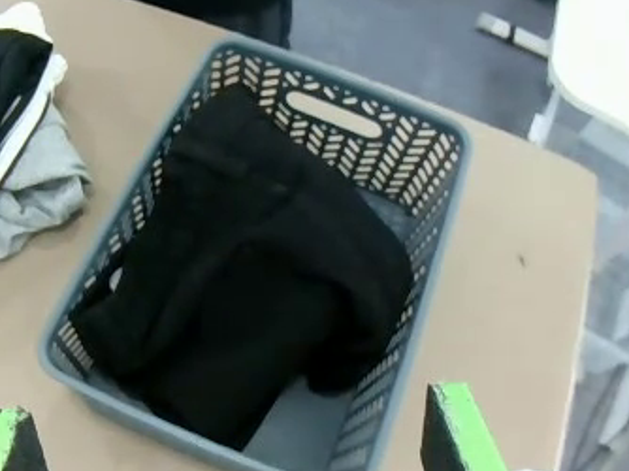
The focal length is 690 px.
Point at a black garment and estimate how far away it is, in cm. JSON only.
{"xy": [266, 277], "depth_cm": 43.2}
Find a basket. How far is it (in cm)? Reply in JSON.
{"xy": [321, 445], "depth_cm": 51.6}
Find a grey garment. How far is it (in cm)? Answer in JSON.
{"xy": [40, 196], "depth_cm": 55.6}
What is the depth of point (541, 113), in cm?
189.5
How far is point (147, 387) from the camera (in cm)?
46.2
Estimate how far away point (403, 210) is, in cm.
61.9
